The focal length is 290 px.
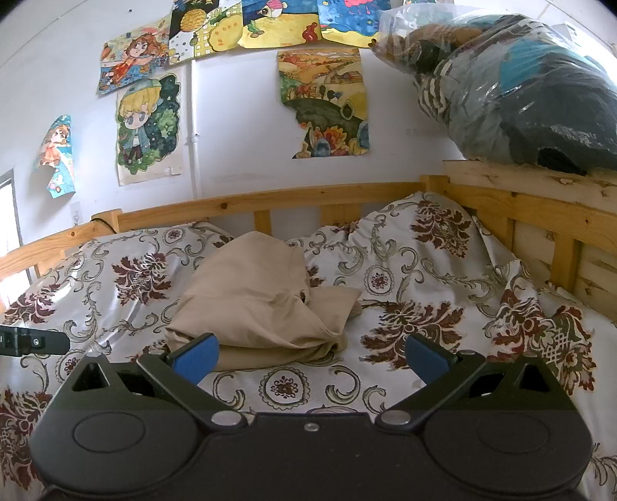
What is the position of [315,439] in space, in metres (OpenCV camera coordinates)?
(0.001, 0.034, 0.049)

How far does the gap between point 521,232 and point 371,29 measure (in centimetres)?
80.6

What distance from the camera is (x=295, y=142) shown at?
83.5cm

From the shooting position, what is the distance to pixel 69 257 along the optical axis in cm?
57.8

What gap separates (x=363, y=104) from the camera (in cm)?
80.5

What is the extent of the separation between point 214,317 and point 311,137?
0.67 metres

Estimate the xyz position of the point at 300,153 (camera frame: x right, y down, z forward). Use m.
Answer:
(-0.039, -0.349, 0.847)

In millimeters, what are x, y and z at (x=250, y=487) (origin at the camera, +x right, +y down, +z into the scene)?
(-10, 36, 36)

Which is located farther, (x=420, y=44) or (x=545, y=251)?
(x=420, y=44)

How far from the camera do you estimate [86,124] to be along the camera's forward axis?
2.448ft

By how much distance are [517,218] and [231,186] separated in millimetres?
797

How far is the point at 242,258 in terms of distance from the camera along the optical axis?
526mm

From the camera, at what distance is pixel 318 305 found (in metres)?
0.41

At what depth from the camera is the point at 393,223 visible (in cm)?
68.5

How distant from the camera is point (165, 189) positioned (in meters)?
0.85

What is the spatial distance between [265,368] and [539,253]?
548 mm

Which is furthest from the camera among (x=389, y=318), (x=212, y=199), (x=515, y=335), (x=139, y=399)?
(x=212, y=199)

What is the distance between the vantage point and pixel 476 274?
0.50m

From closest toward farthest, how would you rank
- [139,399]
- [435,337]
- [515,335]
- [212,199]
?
[139,399], [515,335], [435,337], [212,199]

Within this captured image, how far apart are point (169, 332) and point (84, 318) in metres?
0.26

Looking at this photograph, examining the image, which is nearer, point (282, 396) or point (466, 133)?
point (282, 396)

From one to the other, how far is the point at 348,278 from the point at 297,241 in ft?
0.83

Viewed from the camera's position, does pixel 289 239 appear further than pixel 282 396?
Yes
